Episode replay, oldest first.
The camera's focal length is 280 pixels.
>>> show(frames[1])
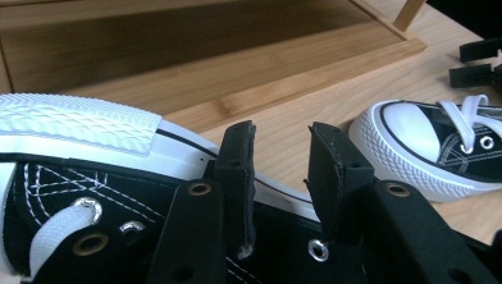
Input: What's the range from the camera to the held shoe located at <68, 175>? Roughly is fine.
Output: Relative to the camera, the held shoe located at <68, 175> sits at a depth of 9 cm.
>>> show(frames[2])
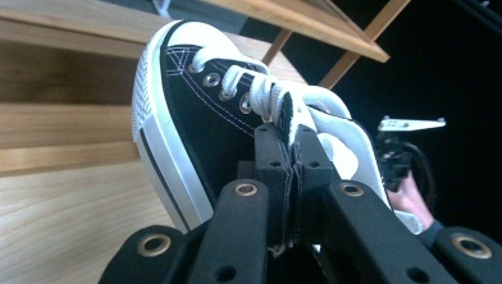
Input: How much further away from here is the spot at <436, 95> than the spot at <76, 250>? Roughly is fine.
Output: Along the viewing axis, the spot at <436, 95> lies beyond the spot at <76, 250> by 82 cm.
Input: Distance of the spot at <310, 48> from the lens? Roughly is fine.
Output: The spot at <310, 48> has a depth from the camera of 122 cm.
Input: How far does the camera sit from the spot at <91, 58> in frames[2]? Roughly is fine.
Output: The distance between the lens and the spot at <91, 58> in frames[2] is 35 cm.
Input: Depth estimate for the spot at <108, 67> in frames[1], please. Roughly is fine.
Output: The spot at <108, 67> in frames[1] appears at a camera distance of 24 cm.
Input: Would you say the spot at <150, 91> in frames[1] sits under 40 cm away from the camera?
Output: Yes
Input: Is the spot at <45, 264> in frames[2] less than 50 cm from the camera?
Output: Yes
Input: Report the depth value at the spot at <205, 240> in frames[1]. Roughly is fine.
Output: Along the camera's viewing axis, the spot at <205, 240> in frames[1] is 6 cm out.
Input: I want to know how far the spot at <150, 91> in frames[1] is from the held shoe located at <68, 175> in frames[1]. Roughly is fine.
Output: As the crow flies, the spot at <150, 91> in frames[1] to the held shoe located at <68, 175> in frames[1] is 16 cm.
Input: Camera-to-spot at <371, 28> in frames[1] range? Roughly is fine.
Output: Along the camera's viewing axis, the spot at <371, 28> in frames[1] is 37 cm out.
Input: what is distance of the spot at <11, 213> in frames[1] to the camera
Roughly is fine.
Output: The spot at <11, 213> in frames[1] has a depth from the camera of 9 cm.
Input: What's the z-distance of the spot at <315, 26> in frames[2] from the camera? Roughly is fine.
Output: As far as I can tell, the spot at <315, 26> in frames[2] is 27 cm from the camera.
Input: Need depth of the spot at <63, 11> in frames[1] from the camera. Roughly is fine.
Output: The spot at <63, 11> in frames[1] sits 28 cm from the camera.
